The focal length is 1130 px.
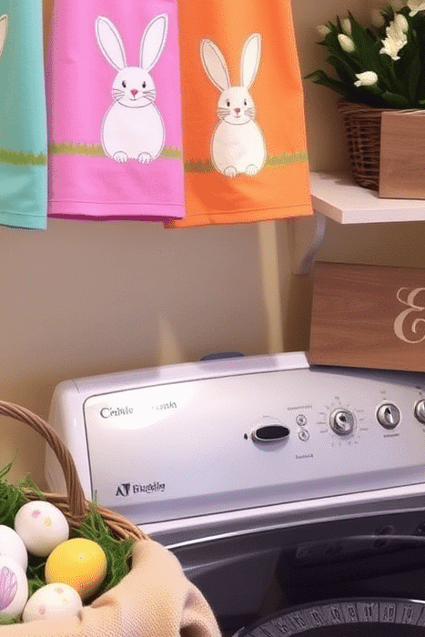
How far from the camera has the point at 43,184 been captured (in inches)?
48.4

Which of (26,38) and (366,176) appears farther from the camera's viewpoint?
(366,176)

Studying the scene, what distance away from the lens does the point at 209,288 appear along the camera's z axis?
5.27ft

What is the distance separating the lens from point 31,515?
1.10 metres

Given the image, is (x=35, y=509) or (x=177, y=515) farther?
(x=177, y=515)

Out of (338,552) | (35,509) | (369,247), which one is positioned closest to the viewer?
(35,509)

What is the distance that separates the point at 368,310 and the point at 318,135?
0.91 feet

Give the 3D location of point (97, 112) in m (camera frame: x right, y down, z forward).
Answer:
(-0.13, -0.23, 1.25)

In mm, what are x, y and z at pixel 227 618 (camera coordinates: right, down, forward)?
(17, 325, 1265)

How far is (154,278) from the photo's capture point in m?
1.58

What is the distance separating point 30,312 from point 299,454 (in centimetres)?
41

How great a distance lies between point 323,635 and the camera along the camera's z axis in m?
1.25

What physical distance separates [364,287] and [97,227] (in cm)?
37

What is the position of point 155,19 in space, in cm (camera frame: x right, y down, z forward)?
(-7, -34, 126)

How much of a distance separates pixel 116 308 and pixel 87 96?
402mm

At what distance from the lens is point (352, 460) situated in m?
1.47

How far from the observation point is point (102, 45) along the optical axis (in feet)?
4.10

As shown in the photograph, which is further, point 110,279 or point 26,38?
point 110,279

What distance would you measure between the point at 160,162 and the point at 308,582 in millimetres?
510

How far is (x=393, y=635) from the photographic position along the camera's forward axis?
1245mm

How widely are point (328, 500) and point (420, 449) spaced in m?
0.14

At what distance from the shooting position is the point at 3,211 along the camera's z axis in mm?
1245

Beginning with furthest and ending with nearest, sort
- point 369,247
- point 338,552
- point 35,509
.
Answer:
1. point 369,247
2. point 338,552
3. point 35,509
